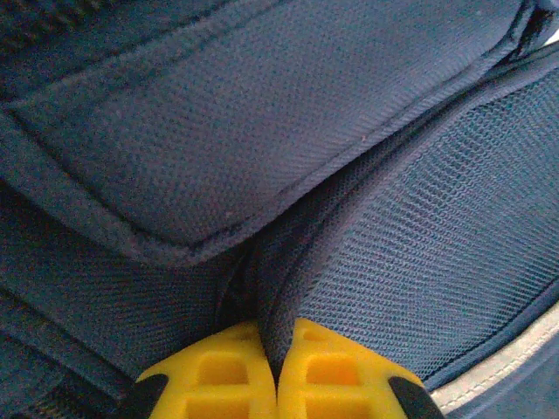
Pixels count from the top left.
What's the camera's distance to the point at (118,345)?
70mm
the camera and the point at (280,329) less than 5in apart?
yes
